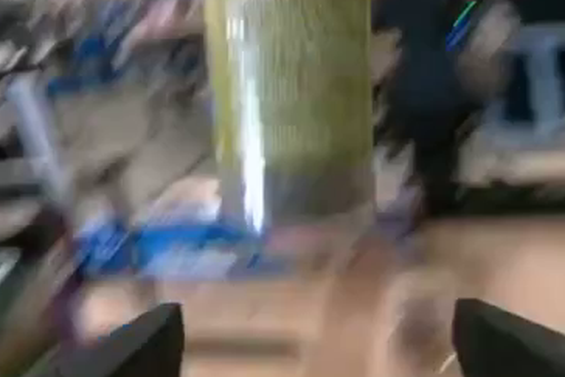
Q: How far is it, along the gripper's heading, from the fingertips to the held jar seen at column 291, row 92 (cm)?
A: 2.2 cm
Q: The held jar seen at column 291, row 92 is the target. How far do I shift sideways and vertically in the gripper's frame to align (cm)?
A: 0.7 cm left; 4.7 cm up
